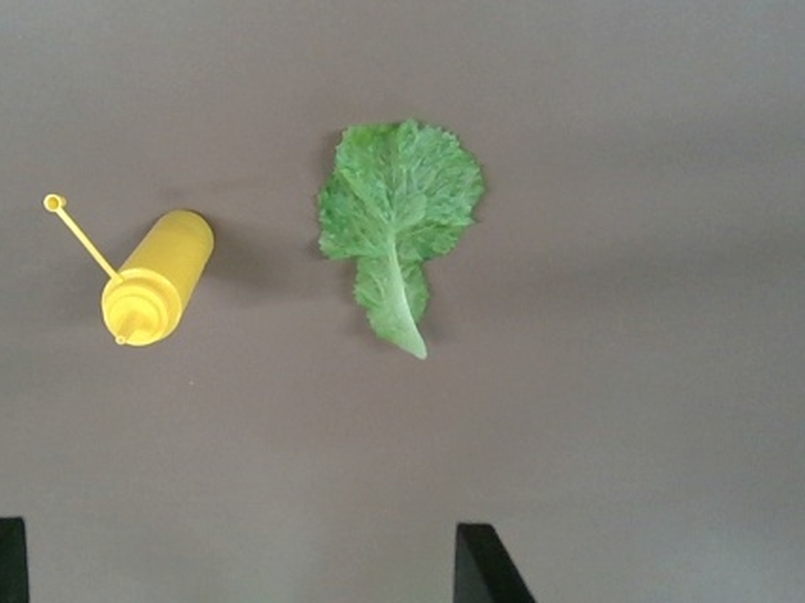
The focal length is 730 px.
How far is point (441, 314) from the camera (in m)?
0.57
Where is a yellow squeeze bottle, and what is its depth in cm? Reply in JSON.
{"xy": [146, 297], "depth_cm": 41.4}
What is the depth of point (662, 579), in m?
0.65
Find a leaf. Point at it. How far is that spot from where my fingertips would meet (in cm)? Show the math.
Where the fingertips would meet: pixel (247, 539), depth: about 16.4 cm
Leaf: pixel (401, 193), depth: about 52.0 cm
Forward = object depth - fingertip depth = 52.0 - 16.4 = 35.6 cm
Right of the fingertips: about 8.6 cm
Down from the fingertips: about -11.6 cm
Total distance = sqrt(forward^2 + right^2 + down^2) = sqrt(35.6^2 + 8.6^2 + (-11.6)^2) = 38.4 cm
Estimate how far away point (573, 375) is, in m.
0.58
